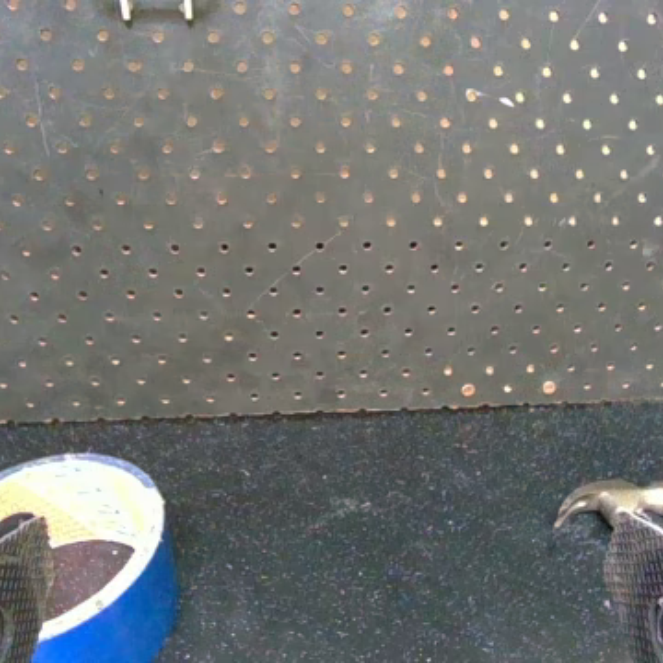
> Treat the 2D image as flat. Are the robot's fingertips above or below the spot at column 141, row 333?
below
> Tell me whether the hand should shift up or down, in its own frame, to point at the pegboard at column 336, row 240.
down
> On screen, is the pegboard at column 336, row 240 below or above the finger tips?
above
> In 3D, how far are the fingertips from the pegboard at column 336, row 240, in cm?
25.7
